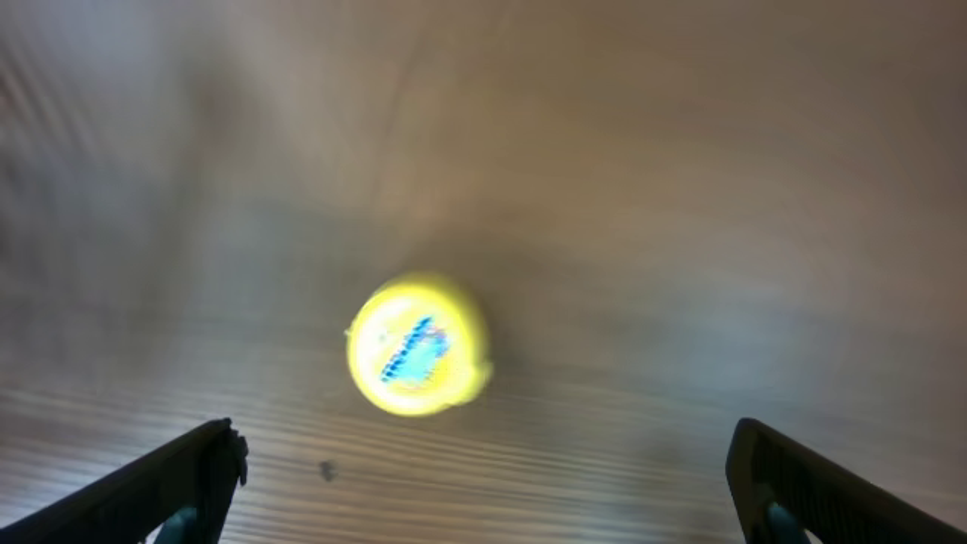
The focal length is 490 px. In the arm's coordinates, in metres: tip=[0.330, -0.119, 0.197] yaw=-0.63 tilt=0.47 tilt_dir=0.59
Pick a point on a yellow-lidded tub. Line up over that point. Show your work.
Yellow-lidded tub: pixel (417, 331)
Going straight down, the gripper lands at: (431, 336)
Gap right in the image ≈ -0.007 m
Gap up in the image ≈ 0.002 m
Image right, in the arm's axes = (cos(yaw), sin(yaw)) = (cos(-0.63), sin(-0.63)) = (0.808, -0.589)
Image up, in the arm's axes = (-sin(yaw), cos(yaw)) = (0.589, 0.808)
Move = gap right · image right + gap up · image up = -0.007 · (0.808, -0.589) + 0.002 · (0.589, 0.808) = (-0.004, 0.006) m
New position = tip + move = (0.330, -0.119) + (-0.004, 0.006) = (0.326, -0.113) m
Length of the move = √((-0.004)² + 0.006²) = 0.007 m
Lined up already (within 0.02 m)? 0.007 < 0.02, so yes
